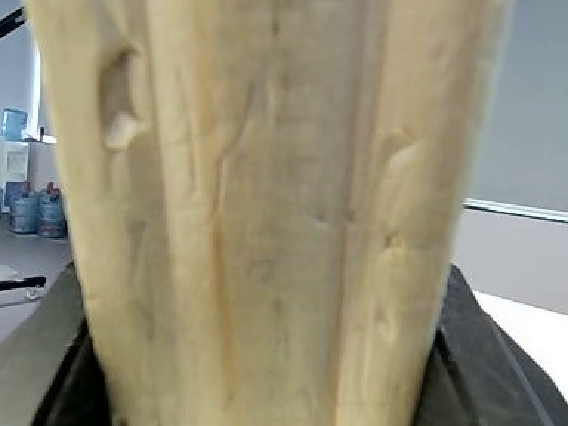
What's the z-distance of pixel x=113, y=132 from the camera? Roughly is fine. Reply in plain English.
About 5 centimetres.
At what distance from the camera does pixel x=416, y=423 appear? Roughly is fine. Reply in plain English.
The camera is 7 centimetres from pixel x=416, y=423.
Depth to pixel x=105, y=374, please. Roughly is fine. Reply in plain English.
The camera is 6 centimetres from pixel x=105, y=374.
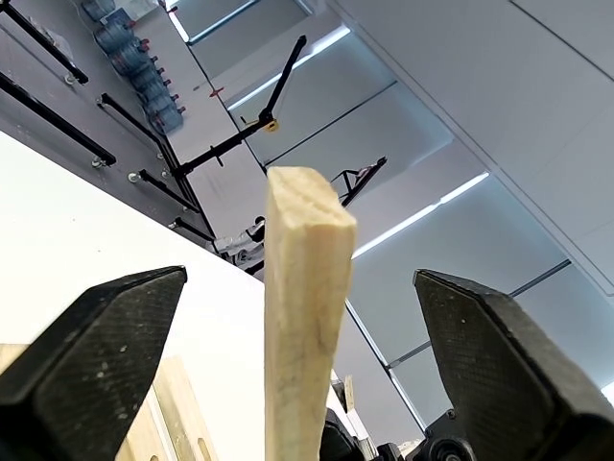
What's the z-distance of pixel x=292, y=319 from the camera? Roughly is fine. Reply in plain English.
About 6 centimetres.
At what distance from the camera does pixel x=280, y=334 appear? Roughly is fine. Reply in plain English.
The camera is 7 centimetres from pixel x=280, y=334.
Depth to pixel x=164, y=427, please. Roughly is fine. Reply in plain English.
The camera is 27 centimetres from pixel x=164, y=427.
